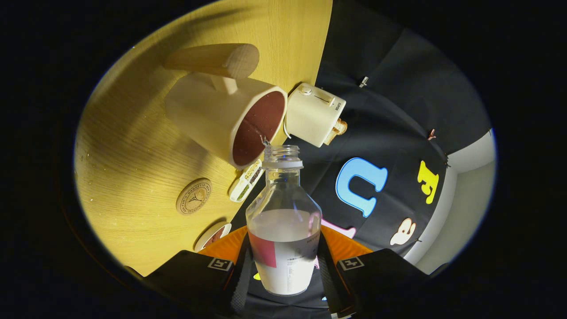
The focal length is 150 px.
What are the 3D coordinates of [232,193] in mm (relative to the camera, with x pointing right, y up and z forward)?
(-136, -81, 337)

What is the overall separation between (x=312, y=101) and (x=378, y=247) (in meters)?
0.966

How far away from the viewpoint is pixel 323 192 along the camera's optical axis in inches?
27.61

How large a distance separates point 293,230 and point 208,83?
131 millimetres

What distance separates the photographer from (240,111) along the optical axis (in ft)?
0.236

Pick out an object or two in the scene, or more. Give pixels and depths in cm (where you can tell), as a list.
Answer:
- small cream toaster (312,115): 38.1 cm
- thick wooden handle (213,60)
- cup (230,117): 7.2 cm
- round cork-coloured coaster (194,196): 20.1 cm
- light wooden table (129,168)
- bottle (283,221): 9.0 cm

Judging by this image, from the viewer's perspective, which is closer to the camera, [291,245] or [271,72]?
[291,245]

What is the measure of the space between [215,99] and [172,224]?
24.4 centimetres

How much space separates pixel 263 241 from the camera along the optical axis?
9.0cm

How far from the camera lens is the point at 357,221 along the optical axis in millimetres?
665

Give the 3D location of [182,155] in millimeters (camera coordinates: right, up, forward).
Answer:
(-134, 14, 151)

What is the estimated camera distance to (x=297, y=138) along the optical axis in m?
0.768

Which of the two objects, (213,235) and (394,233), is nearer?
(213,235)

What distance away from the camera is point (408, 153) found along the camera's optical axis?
2.540 feet

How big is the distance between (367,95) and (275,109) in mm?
1106

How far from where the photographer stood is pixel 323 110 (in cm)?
36.4

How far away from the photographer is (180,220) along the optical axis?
190 millimetres

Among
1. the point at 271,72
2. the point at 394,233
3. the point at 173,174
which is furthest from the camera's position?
the point at 394,233
